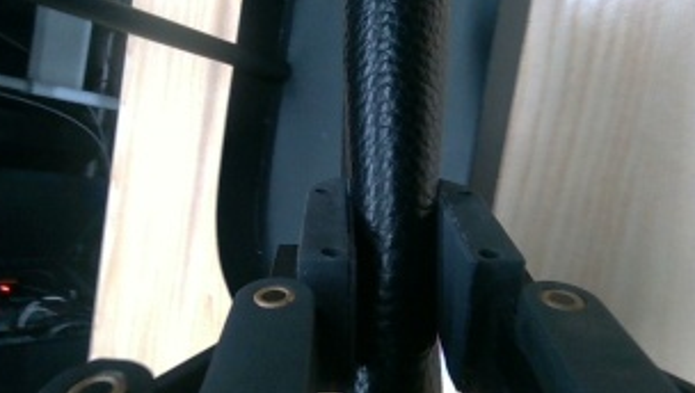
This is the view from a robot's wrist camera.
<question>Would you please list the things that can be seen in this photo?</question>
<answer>In view are a black textured cylindrical object, dark gripper jaws with brass-coloured fittings, pale wood-grain surfaces, a dark grey panel with black edging, and some cables with a small red light.</answer>
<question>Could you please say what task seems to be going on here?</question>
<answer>The gripper seems to be grasping or holding a black, textured cylindrical object between its jaws.</answer>
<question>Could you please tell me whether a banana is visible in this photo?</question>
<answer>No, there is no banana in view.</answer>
<question>Quick sanity check: the point near column 302, row 133 more than 20 inches out from the camera? Yes or no?</question>
<answer>No.</answer>
